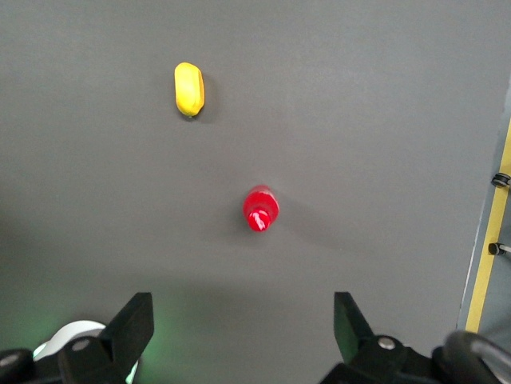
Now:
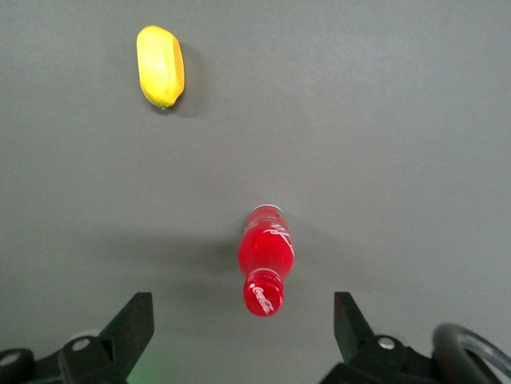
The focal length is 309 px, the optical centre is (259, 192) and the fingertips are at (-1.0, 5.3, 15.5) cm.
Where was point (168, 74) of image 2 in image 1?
[194, 93]
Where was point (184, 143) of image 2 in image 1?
[203, 141]
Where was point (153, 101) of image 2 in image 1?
[184, 112]
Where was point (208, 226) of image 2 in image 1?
[219, 201]
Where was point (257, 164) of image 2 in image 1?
[254, 156]
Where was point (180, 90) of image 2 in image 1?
[201, 104]
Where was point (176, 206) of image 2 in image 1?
[197, 186]
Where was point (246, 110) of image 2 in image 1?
[246, 118]
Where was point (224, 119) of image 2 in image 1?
[231, 124]
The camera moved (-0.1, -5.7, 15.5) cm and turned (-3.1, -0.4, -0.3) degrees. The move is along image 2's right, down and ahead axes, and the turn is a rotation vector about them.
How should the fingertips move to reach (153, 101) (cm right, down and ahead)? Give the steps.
Match in image 1: (184, 112)
Lens distortion: small
Without the rotation = (184, 112) rotated by (3.1, 0.4, 0.3) degrees = (186, 94)
Parallax in x = 186 - 153 = 33 px
Pixels from centre = 186 - 259 = -73 px
Depth = (focal length * move right - pixels from centre * move ahead) / parallax = (309 * (-0.1) - (-73) * 15.5) / 33 = (-30.9 - (-1131.5)) / 33 = 1100.6 / 33 = 33.4 cm
Right of the camera = (x - centre x) * depth / focal length = (153 - 259) * 33.4 / 309 = -11.5 cm
Down from the camera = (y - centre y) * depth / focal length = (101 - 192) * 33.4 / 309 = -9.8 cm
Offset = (right, down, depth) - fingertips = (-11.5, -9.8, 33.4) - (-1.0, 5.3, 15.5) = (-10.5, -15.1, 17.9) cm
Would closing now pinch that exact spot? no
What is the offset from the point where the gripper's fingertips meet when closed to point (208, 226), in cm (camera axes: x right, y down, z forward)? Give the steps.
Match in image 1: (219, 201)
Lens distortion: small
Without the rotation = (219, 201) rotated by (3.1, 0.4, 0.3) degrees = (221, 184)
Parallax in y = 184 - 226 = -42 px
Pixels from centre = 184 - 192 = -8 px
Depth = (focal length * move down - pixels from centre * move ahead) / parallax = (309 * (-5.7) - (-8) * 15.5) / (-42) = (-1761.3 - (-124)) / (-42) = -1637.3 / (-42) = 39.0 cm
Right of the camera = (x - centre x) * depth / focal length = (208 - 259) * 39.0 / 309 = -6.4 cm
Down from the camera = (y - centre y) * depth / focal length = (226 - 192) * 39.0 / 309 = 4.3 cm
Offset = (right, down, depth) - fingertips = (-6.4, 4.3, 39.0) - (-1.0, 5.3, 15.5) = (-5.4, -1.0, 23.5) cm
Would closing now pinch that exact spot? no
